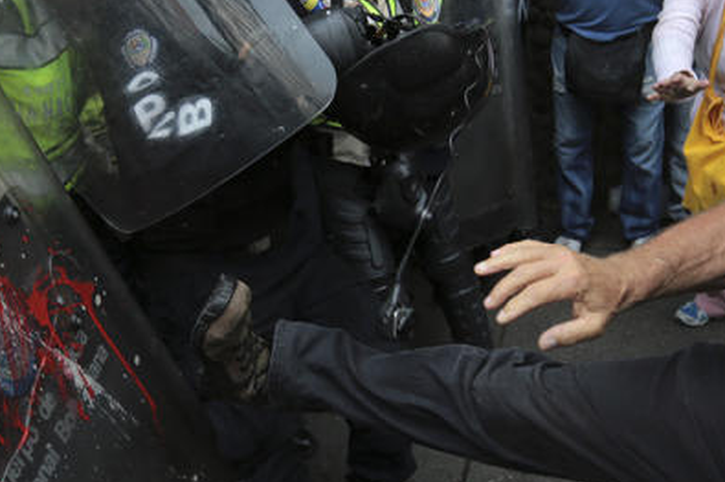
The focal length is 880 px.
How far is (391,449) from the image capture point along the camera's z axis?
2481 mm

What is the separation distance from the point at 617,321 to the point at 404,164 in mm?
1494

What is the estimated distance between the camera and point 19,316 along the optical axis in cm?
149

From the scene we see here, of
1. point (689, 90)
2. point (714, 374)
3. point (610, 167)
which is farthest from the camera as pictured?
point (610, 167)

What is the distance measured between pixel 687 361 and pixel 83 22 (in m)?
1.28

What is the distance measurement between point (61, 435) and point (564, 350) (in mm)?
2267

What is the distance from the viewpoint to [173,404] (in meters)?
1.84

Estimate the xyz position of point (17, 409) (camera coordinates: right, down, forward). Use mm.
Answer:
(-578, 280, 1461)

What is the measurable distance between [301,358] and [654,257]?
697 mm

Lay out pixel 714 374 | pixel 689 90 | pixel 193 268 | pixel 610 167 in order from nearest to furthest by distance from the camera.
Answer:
pixel 714 374, pixel 193 268, pixel 689 90, pixel 610 167

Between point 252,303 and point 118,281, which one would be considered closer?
point 118,281

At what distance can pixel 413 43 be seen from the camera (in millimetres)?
2144

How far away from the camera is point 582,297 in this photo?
1.63 m

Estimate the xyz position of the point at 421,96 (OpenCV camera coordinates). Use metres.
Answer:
(0.15, -0.37, 2.23)

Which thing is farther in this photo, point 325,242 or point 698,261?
point 325,242

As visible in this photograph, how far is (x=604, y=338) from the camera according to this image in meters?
3.51

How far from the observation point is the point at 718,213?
1.70m

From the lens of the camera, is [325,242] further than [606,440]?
Yes

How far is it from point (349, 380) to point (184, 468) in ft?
1.39

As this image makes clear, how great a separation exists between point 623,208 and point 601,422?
2707mm

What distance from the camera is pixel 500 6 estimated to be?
3.30 metres

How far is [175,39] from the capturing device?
1.68 metres

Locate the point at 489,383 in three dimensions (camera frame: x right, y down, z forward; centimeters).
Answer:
(23, 26, 168)
